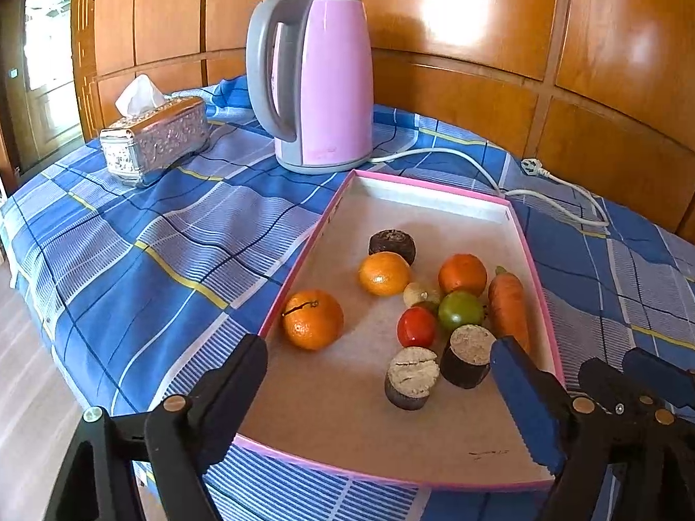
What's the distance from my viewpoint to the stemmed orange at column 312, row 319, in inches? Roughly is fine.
I'd say 7 inches.
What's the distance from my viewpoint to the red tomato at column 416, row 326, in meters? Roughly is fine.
About 0.20 meters from the camera.
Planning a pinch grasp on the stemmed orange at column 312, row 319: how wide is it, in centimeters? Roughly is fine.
Around 4 centimeters across.
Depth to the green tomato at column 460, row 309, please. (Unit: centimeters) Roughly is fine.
Its depth is about 21 centimeters.
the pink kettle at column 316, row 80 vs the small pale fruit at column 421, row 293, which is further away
The more distant is the pink kettle.
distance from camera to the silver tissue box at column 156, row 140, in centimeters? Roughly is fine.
Roughly 37 centimeters from the viewpoint.
